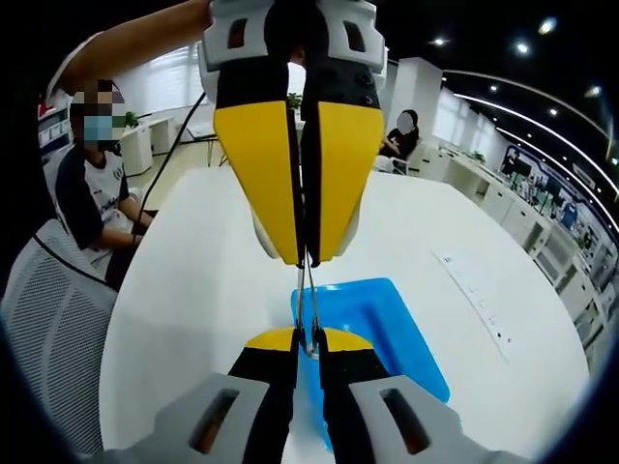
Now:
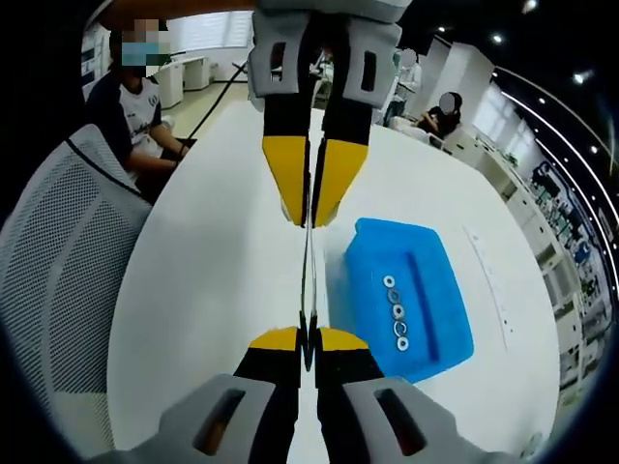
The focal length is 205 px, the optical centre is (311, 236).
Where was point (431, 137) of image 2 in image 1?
[395, 161]
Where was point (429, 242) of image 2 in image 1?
[387, 290]
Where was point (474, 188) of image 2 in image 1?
[442, 204]
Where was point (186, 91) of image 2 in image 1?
[155, 155]
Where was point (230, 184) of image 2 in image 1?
[183, 265]
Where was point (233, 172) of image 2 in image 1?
[185, 252]
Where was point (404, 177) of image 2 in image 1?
[361, 218]
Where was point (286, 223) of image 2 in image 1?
[235, 301]
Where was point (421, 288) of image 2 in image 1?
[388, 339]
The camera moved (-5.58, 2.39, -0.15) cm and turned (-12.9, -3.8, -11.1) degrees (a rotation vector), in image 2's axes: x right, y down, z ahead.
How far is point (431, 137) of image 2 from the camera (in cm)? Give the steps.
Match in image 1: (395, 161)
Lens distortion: too large to triangulate
Estimated depth ≈ 166.9 cm
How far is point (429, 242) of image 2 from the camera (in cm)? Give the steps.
Match in image 1: (387, 290)
Lens distortion: too large to triangulate
Estimated depth ≈ 23.3 cm
